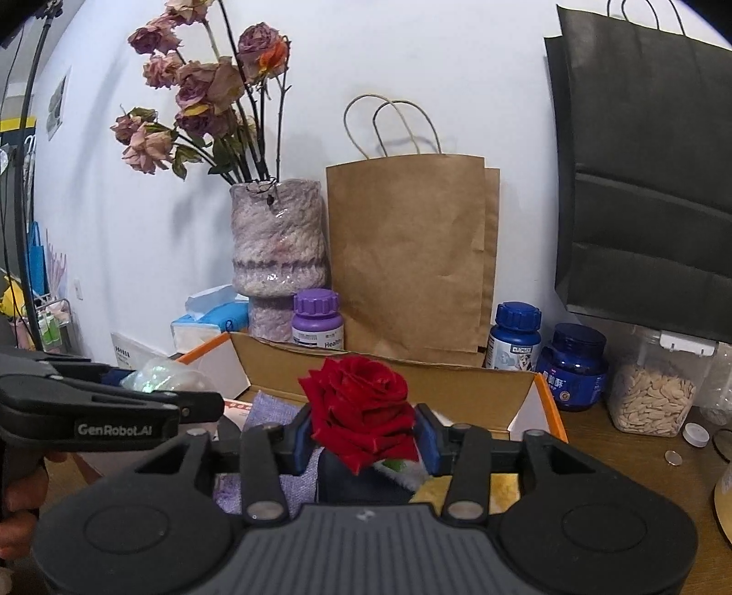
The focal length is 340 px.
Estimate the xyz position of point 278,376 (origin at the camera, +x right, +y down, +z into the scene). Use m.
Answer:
(-0.096, 0.050, 0.357)

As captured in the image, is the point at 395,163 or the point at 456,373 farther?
the point at 395,163

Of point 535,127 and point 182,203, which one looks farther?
point 182,203

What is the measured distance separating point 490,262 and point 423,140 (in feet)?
0.59

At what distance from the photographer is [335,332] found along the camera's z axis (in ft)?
1.30

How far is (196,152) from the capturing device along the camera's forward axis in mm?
366

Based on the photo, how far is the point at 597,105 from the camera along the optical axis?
0.20 meters

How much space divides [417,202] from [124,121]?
48.4cm

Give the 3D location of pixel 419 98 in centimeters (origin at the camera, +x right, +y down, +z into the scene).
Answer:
(6.7, -29.8, 36.2)

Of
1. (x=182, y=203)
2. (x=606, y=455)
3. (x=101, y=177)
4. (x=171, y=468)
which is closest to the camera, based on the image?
(x=171, y=468)

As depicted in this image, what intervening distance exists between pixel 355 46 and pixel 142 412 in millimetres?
510

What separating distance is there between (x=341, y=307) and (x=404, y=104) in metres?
0.29

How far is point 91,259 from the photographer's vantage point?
0.91 metres

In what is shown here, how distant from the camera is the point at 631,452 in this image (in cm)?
24.8

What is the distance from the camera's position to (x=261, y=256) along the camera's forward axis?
38.7cm

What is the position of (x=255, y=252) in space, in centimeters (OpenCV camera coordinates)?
(-13.5, -9.3, 38.7)

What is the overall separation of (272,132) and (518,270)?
40.7 centimetres

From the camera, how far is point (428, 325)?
369 millimetres

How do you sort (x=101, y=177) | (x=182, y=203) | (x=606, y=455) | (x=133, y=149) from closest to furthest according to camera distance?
(x=606, y=455), (x=133, y=149), (x=182, y=203), (x=101, y=177)

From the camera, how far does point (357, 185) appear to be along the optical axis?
0.38 metres

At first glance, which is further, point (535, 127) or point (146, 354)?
point (146, 354)

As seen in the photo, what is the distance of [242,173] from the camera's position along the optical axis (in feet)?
1.20

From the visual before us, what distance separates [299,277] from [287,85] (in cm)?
32.4
